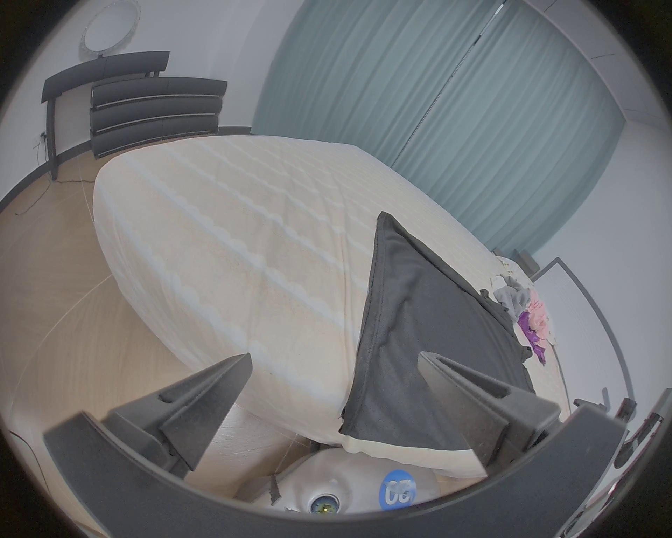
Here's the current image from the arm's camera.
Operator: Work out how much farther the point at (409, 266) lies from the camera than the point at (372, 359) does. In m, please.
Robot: Close to 0.158m.
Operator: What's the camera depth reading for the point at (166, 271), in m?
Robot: I'd estimate 0.147m.
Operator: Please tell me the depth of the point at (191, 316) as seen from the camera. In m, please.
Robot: 0.148m.
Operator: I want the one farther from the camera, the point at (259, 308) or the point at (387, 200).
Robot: The point at (387, 200) lies farther out.
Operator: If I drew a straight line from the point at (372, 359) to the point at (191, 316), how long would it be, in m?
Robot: It comes to 0.189m.
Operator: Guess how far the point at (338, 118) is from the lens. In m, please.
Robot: Its depth is about 1.398m.
